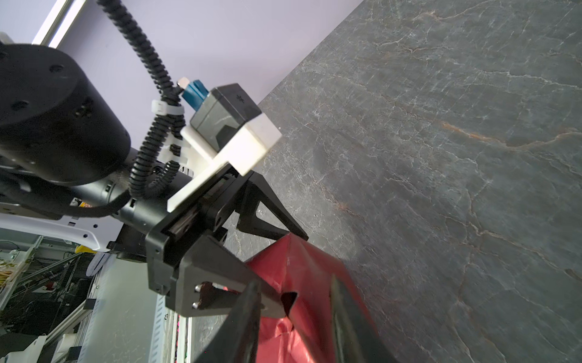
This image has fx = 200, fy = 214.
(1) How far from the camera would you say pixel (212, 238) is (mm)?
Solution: 137 mm
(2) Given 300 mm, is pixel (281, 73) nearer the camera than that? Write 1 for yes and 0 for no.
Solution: 0
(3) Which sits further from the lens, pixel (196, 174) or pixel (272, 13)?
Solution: pixel (272, 13)
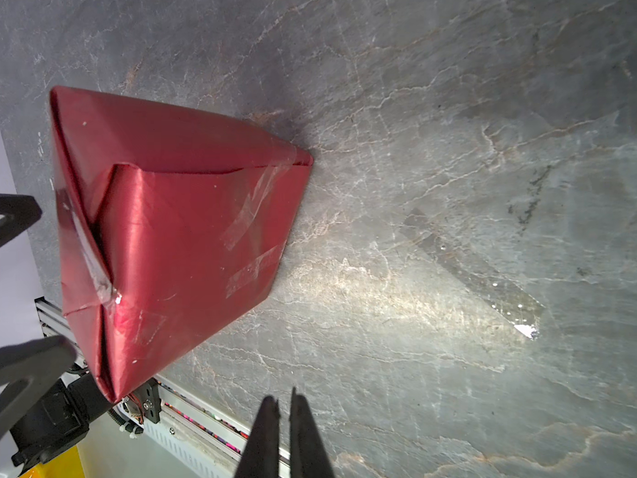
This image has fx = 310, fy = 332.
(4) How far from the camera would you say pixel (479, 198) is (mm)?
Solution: 182 mm
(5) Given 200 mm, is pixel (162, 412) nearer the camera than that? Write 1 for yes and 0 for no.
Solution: 0
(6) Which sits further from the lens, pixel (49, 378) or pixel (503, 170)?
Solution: pixel (503, 170)
